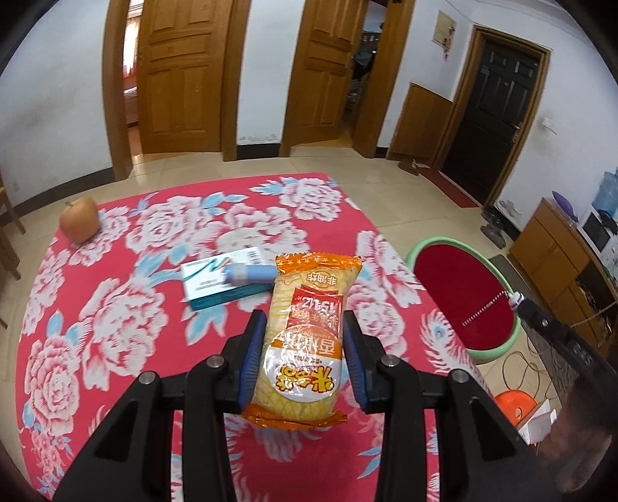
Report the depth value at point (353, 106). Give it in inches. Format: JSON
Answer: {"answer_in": 109}
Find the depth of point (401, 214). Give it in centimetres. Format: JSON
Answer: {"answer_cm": 150}
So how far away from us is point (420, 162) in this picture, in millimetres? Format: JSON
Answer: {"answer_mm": 2440}
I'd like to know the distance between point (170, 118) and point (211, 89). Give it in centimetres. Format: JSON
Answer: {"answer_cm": 43}
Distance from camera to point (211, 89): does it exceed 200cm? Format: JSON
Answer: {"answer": false}
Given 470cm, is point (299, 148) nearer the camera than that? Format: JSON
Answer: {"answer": true}
